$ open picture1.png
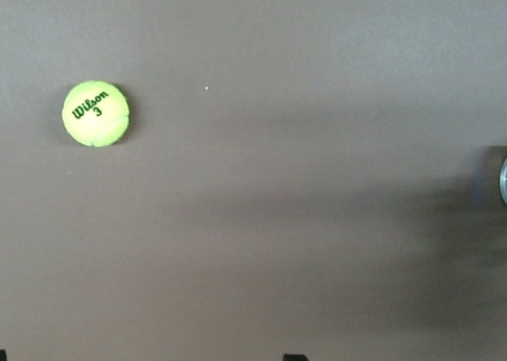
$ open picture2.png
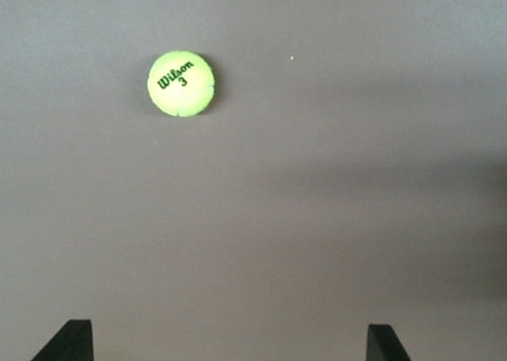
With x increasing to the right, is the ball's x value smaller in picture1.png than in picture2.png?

yes

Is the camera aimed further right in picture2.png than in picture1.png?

no

